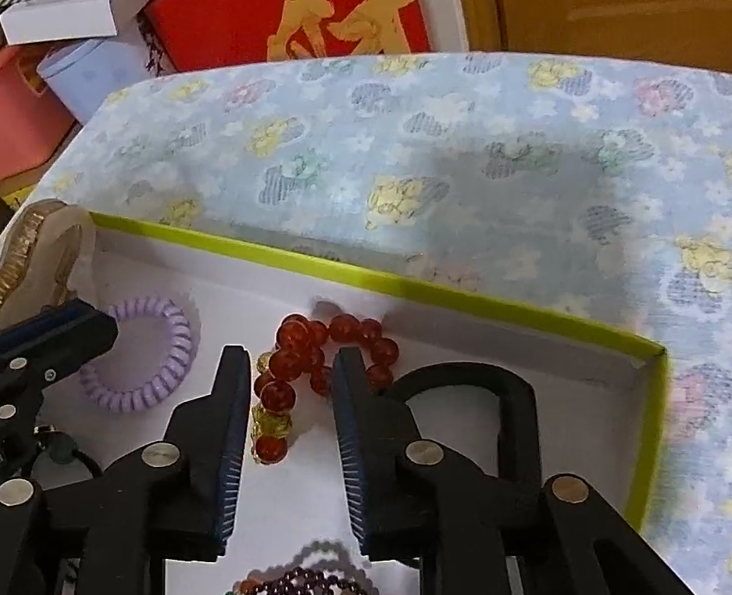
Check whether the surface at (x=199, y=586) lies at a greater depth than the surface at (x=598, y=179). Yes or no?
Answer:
no
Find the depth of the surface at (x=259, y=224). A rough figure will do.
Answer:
0.22 m
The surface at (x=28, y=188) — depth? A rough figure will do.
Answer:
0.68 m
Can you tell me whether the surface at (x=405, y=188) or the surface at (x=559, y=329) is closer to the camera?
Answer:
the surface at (x=559, y=329)
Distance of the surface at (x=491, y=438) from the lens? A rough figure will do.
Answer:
0.14 m
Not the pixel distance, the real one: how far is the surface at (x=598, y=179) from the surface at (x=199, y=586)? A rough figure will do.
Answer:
0.22 m
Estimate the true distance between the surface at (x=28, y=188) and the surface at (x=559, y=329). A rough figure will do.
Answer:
0.87 m
